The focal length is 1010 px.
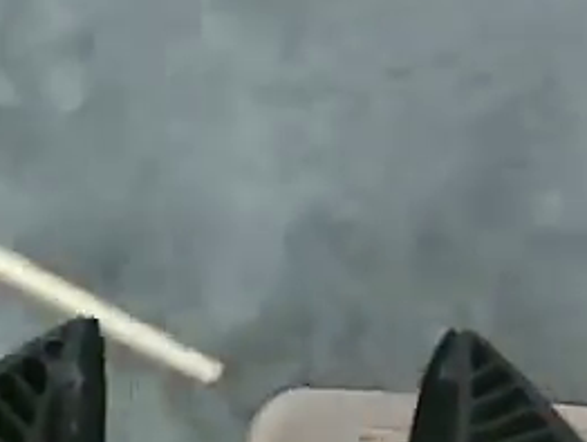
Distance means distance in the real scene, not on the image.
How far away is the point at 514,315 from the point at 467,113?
67 millimetres

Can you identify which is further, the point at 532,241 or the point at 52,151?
the point at 532,241

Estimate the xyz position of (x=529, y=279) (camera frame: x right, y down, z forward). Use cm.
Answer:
(7.6, 1.9, 34.4)

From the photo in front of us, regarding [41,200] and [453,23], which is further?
[453,23]

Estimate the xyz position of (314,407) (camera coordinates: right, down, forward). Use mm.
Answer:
(6, 51, 286)

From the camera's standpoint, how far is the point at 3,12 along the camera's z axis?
10.85 inches

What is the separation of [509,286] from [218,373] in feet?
0.346

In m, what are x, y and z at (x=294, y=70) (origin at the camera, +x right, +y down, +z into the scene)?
(0.000, -0.045, 0.308)

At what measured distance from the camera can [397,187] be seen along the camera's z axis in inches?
12.70

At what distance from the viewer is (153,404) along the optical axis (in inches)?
11.05

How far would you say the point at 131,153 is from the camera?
0.283m

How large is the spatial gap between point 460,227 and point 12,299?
145 millimetres

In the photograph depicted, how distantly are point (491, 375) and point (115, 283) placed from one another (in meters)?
0.169

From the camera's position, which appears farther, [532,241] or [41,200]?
[532,241]

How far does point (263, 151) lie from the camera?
30.1 centimetres

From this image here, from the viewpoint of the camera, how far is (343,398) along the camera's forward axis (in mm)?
290

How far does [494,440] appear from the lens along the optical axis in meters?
0.113

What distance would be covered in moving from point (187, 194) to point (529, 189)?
121 mm

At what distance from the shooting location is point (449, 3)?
13.27 inches

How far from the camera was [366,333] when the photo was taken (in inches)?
12.39

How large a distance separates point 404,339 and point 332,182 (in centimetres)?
5.3
